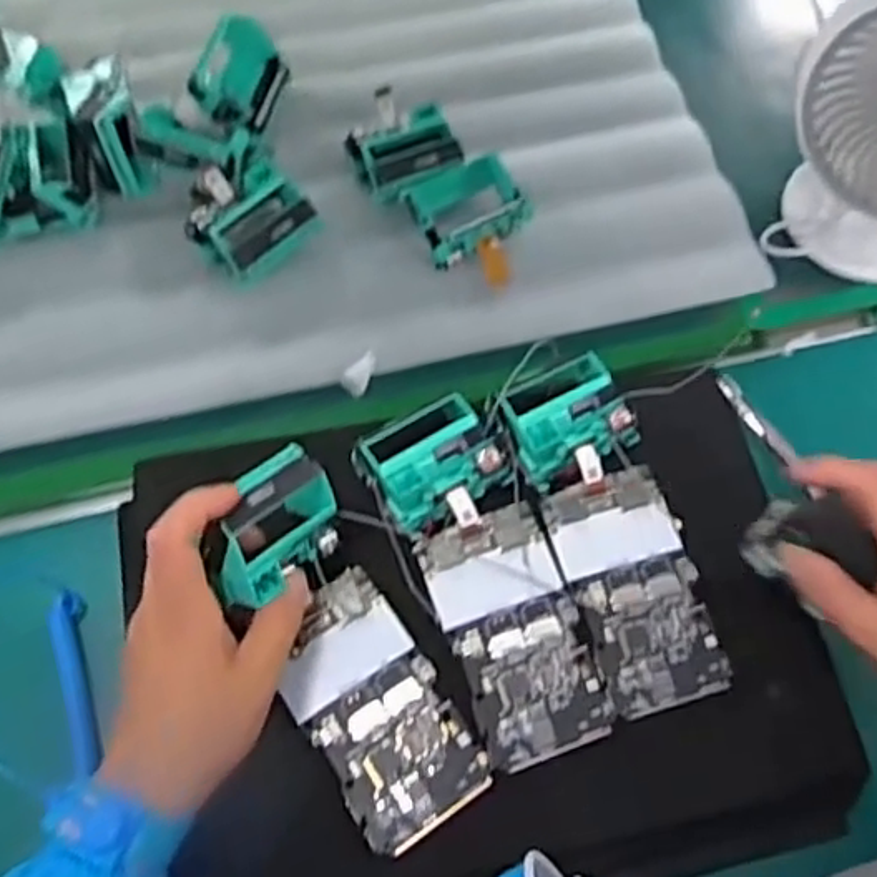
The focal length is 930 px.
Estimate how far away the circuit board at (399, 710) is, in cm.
45.7
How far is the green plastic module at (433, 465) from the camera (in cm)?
50.7
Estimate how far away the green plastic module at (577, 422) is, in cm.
52.6
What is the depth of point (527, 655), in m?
0.47
